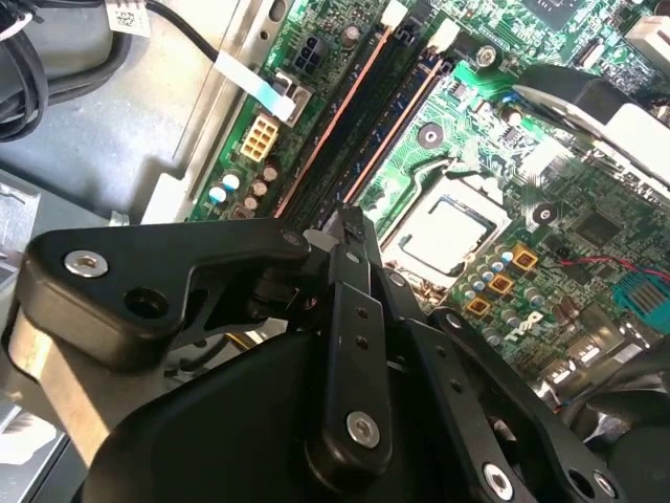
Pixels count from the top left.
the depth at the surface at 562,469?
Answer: Estimated at 7.6 cm.
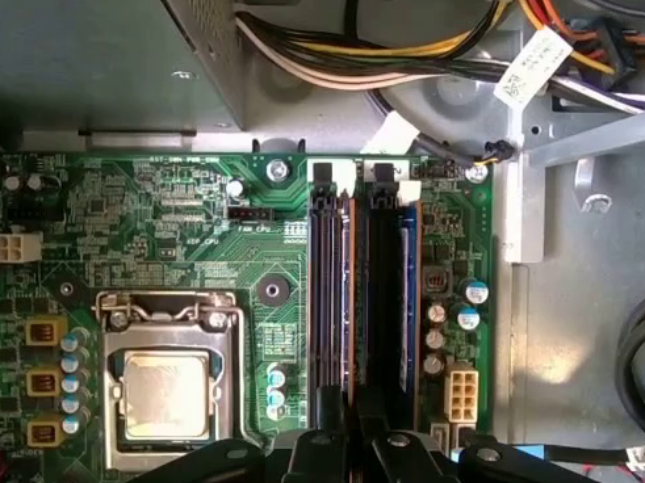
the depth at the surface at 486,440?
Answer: Estimated at 11.5 cm.
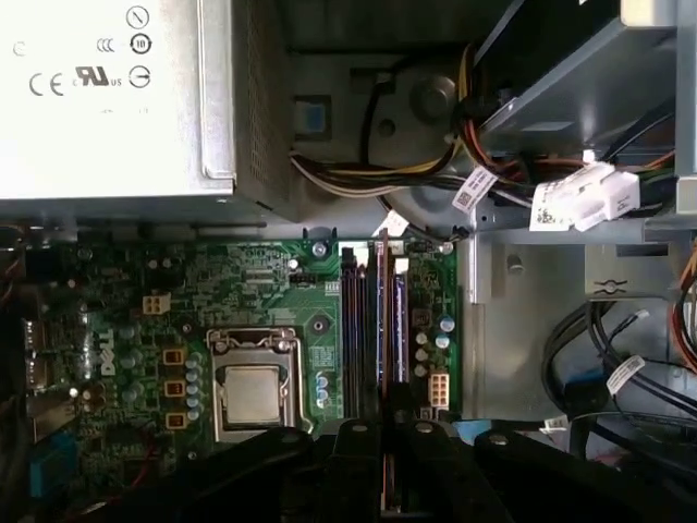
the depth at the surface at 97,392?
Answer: Estimated at 24.5 cm.
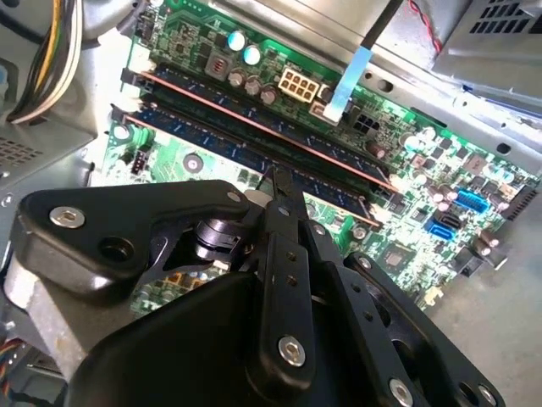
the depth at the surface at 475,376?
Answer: Estimated at 8.2 cm.
